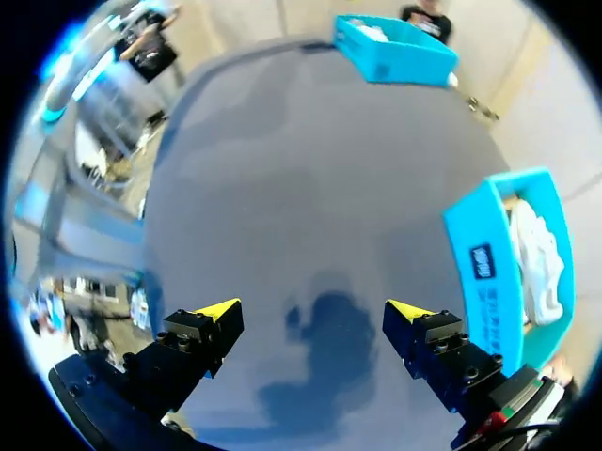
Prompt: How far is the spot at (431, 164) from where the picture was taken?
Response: about 339 millimeters

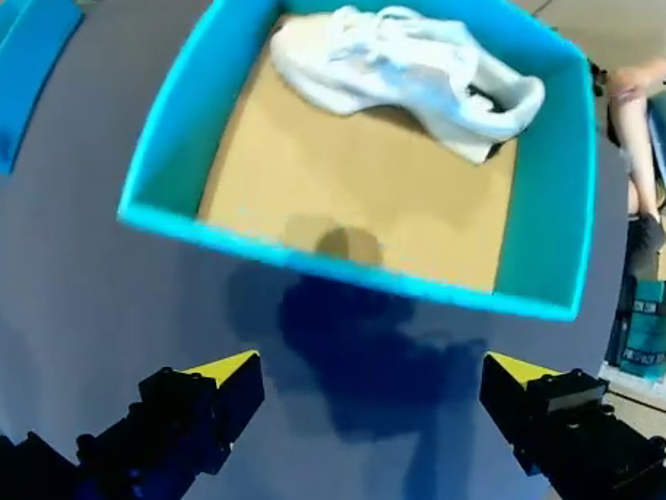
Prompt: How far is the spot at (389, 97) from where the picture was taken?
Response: about 269 millimeters

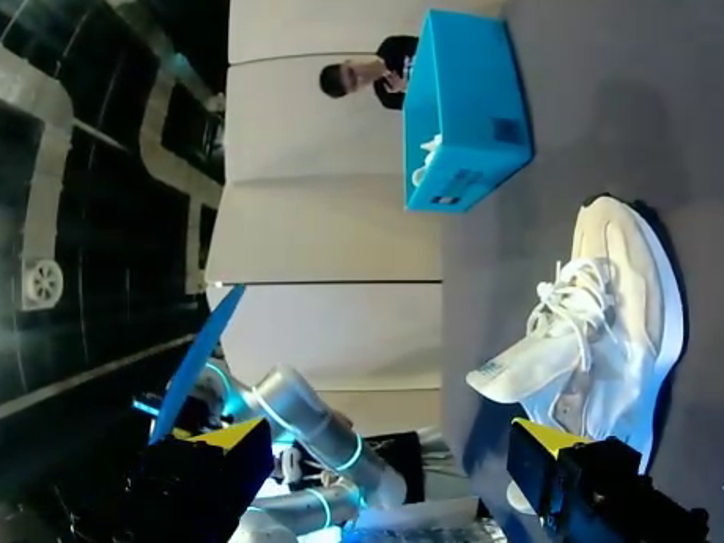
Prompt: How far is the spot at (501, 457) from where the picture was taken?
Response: about 488 millimeters

